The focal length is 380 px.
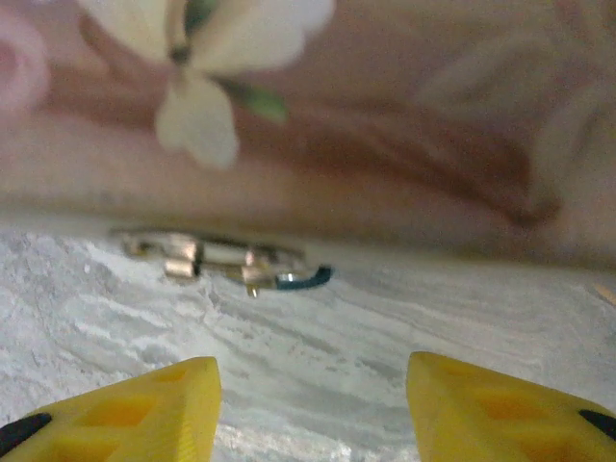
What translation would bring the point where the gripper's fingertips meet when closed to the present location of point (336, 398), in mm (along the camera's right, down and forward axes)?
(7, 16, 21)

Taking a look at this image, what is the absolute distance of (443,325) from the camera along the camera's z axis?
0.367 ft

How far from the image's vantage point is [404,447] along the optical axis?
111 millimetres

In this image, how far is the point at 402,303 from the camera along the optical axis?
0.373 feet

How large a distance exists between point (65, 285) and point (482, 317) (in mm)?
136

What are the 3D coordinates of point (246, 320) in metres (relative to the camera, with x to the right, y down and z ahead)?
(-0.020, 0.028, 0.119)

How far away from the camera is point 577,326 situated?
107 mm

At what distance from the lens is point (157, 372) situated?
82mm

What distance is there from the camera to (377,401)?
11.3cm

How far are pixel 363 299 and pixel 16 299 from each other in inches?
4.71

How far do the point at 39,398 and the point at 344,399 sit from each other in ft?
0.340

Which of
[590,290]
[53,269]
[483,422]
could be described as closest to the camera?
[483,422]

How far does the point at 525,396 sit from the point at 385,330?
0.048m

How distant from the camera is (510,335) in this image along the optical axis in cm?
10.9

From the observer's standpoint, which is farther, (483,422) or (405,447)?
(405,447)

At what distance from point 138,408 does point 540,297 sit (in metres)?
0.108

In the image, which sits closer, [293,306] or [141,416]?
[141,416]

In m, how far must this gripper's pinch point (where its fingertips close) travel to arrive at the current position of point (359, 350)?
0.026

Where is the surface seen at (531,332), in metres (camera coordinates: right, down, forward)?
(0.065, 0.029, 0.109)

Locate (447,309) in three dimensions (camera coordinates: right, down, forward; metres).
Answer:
(0.041, 0.023, 0.112)

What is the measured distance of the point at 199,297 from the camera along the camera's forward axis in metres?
0.122

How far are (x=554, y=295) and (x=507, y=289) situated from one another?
1.3 cm

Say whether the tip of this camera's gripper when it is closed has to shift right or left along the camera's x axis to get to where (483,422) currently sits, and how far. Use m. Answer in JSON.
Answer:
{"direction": "right", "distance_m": 0.028}

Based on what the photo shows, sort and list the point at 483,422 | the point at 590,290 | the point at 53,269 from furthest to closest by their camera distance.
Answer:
the point at 53,269, the point at 590,290, the point at 483,422

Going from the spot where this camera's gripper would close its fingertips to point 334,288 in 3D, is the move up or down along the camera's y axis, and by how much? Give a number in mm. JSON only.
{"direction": "up", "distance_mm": 18}

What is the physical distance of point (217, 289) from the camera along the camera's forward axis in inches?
4.77

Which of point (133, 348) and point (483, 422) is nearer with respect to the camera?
point (483, 422)
